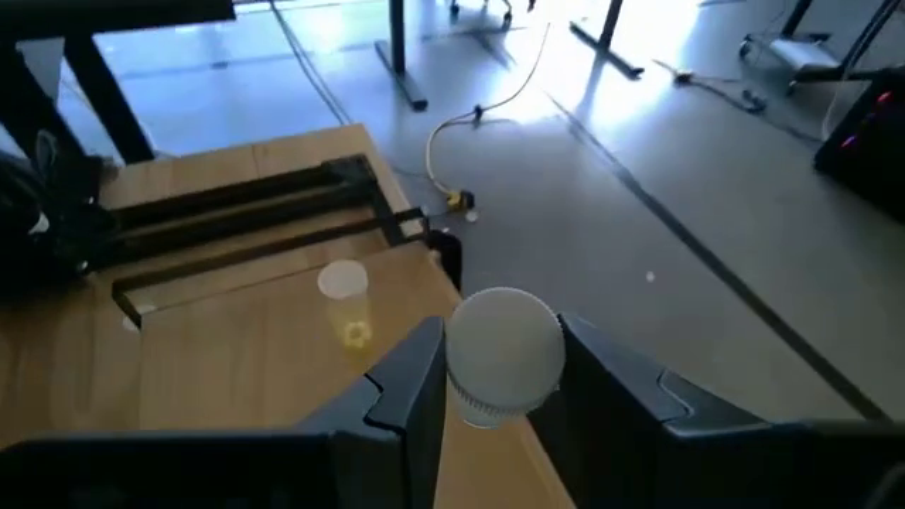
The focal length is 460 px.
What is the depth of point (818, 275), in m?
1.726
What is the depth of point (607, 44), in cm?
283.7
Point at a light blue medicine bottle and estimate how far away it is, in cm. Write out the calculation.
Position in the image: (505, 351)
Edge pixels: (497, 287), (514, 416)
Apparent size = sqrt((514 - 497)^2 + (416 - 287)^2) = 130 px
Physical size: about 2.7 cm
Distance = focal length * physical size / apparent size = 460 * 2.7 / 130 = 9.6 cm
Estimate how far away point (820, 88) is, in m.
2.730
